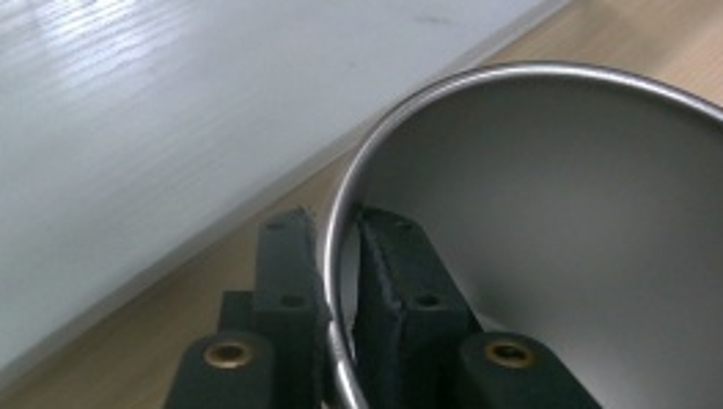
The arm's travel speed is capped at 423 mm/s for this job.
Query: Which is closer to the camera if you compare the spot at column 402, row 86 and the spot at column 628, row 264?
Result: spot at column 628, row 264
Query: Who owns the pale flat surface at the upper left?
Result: The photo doesn't show who owns it, so I can't tell.
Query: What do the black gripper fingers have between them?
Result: The rim of a metal container
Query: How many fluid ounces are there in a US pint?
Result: There are 16 US fluid ounces in a US pint.
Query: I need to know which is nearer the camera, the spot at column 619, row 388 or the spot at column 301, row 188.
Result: spot at column 619, row 388
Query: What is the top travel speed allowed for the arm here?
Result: 423 mm/s
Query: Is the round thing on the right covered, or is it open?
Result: Open at the top
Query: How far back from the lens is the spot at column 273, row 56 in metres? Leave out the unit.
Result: 0.233
